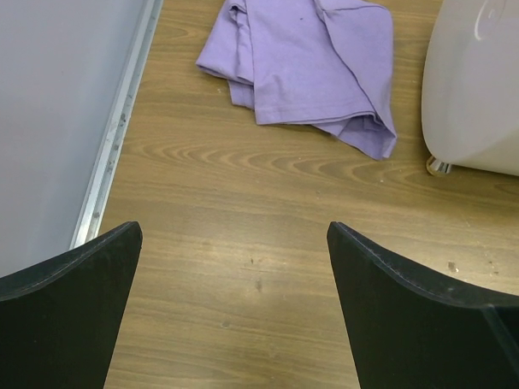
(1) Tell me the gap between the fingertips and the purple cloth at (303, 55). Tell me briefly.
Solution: Approximately 28.0 centimetres.
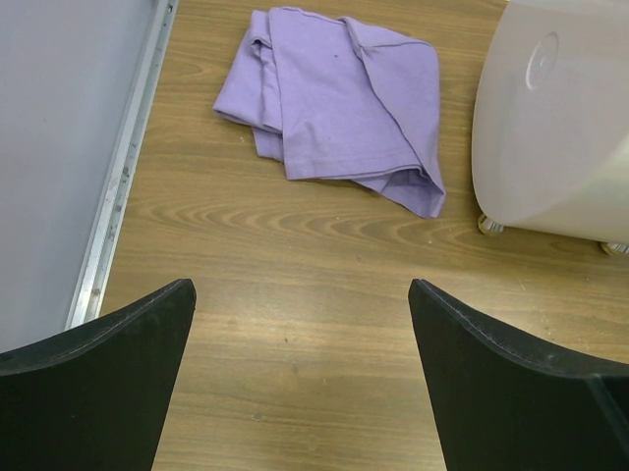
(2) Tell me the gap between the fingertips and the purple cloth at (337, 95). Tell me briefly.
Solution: Approximately 26.9 centimetres.
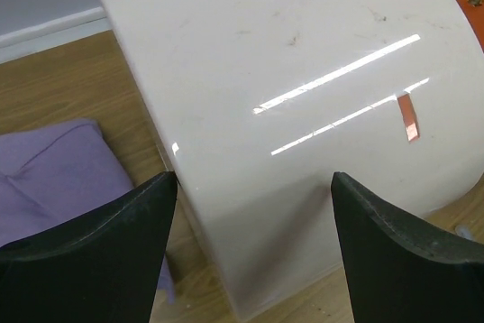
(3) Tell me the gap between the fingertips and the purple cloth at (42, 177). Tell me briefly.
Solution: Approximately 25.4 centimetres.
